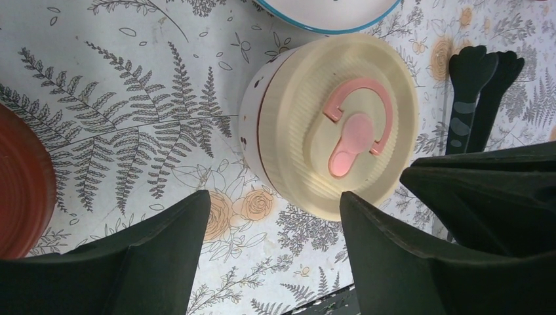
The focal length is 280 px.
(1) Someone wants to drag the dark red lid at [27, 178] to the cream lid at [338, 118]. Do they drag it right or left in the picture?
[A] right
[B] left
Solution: A
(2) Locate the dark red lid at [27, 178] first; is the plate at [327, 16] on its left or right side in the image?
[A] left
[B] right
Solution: B
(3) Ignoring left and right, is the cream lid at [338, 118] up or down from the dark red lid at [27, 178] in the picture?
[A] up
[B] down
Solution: A
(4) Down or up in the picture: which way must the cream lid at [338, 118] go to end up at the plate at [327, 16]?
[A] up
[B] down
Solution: A
